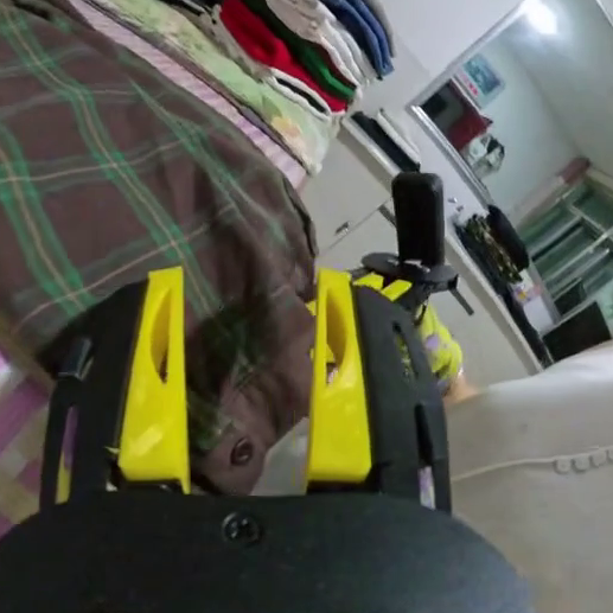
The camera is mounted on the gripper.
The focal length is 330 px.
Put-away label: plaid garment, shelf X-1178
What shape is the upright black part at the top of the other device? It is a tall rectangle with rounded corners.
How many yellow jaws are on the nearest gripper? There are two yellow jaws.
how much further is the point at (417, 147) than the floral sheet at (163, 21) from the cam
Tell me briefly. Close to 1.177m.
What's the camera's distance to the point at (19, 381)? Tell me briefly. About 0.119m from the camera.
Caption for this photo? A black and yellow gripper reaches toward a brown and green plaid garment beside folded clothes.
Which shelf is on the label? The label says shelf X-1178.
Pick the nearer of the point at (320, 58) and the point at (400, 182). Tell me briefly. The point at (400, 182) is closer.
